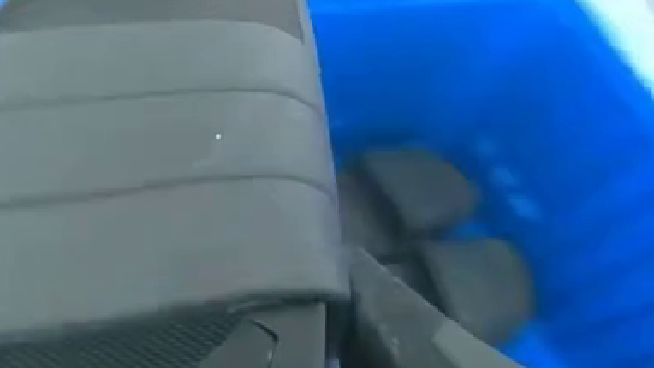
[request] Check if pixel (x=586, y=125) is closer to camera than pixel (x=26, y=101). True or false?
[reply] false
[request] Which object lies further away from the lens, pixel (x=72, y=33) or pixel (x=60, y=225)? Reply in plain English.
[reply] Comparing pixel (x=60, y=225) and pixel (x=72, y=33), the more distant object is pixel (x=72, y=33).
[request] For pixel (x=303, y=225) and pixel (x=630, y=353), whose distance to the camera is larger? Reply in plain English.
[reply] Measured from the camera, the farther of pixel (x=303, y=225) and pixel (x=630, y=353) is pixel (x=630, y=353).
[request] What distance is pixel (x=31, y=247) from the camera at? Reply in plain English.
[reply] The picture puts pixel (x=31, y=247) at a depth of 8.9 cm.
